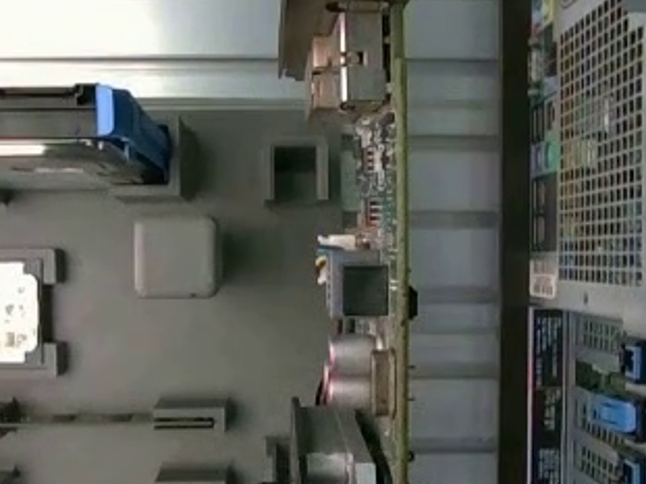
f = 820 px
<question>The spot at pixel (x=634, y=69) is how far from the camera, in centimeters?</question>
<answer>About 30.3 centimeters.</answer>
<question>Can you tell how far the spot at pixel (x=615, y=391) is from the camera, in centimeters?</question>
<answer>Estimated at 30.9 centimeters.</answer>
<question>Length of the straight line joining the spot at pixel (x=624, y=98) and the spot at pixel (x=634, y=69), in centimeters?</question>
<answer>Looks like 1.1 centimeters.</answer>
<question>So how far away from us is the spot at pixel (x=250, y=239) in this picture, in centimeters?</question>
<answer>Somewhere near 42.1 centimeters.</answer>
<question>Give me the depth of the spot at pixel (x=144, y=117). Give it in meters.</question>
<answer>It's 0.315 meters away.</answer>
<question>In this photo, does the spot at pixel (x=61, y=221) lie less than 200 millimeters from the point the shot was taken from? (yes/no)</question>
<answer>No</answer>
